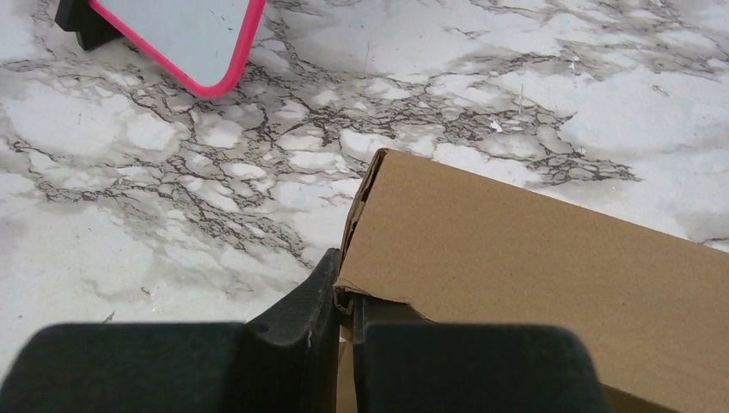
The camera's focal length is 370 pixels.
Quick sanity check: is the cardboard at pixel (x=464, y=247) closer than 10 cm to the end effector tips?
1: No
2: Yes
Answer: 2
